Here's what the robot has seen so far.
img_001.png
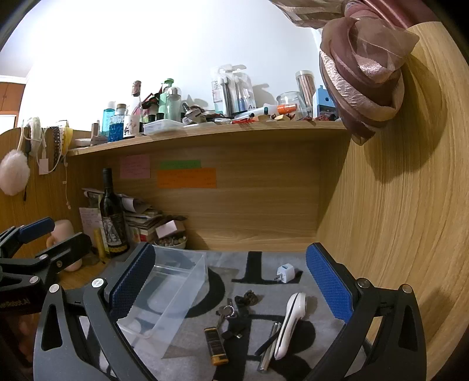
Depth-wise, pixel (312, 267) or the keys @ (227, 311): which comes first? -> Pixel (312, 267).
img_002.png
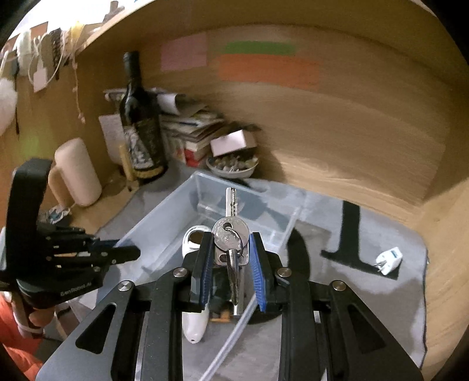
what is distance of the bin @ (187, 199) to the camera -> ~27.1 cm.
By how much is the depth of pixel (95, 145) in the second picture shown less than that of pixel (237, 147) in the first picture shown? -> 17.0 cm.
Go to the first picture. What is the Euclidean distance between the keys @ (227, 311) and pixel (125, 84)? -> ~85.1 cm.
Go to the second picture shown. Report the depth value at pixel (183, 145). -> ~34.4 cm.
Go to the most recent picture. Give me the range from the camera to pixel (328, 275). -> ~21.0 cm.
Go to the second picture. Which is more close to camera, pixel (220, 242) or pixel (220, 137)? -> Pixel (220, 242).
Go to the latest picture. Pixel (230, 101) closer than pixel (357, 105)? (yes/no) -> No.
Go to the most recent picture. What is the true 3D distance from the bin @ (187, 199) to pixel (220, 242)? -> ~15.8 cm.
